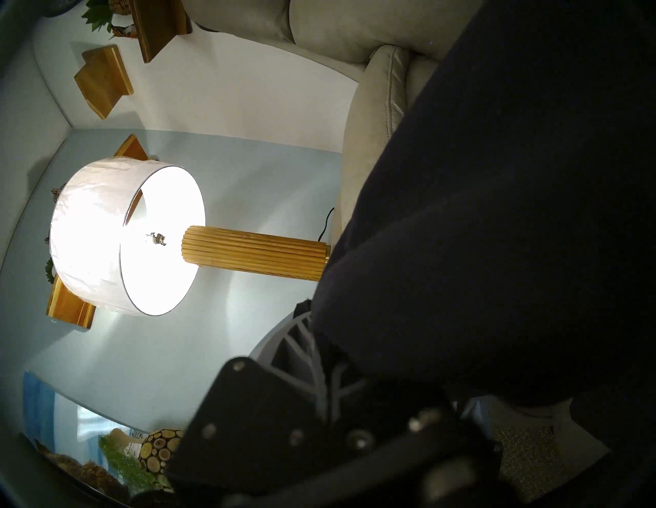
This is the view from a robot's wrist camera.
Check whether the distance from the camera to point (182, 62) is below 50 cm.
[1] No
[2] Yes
1

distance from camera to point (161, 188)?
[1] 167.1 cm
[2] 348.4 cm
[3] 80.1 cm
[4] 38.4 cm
3

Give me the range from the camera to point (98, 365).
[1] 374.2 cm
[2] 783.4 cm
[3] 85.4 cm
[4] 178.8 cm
3

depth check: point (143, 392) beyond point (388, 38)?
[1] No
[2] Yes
2

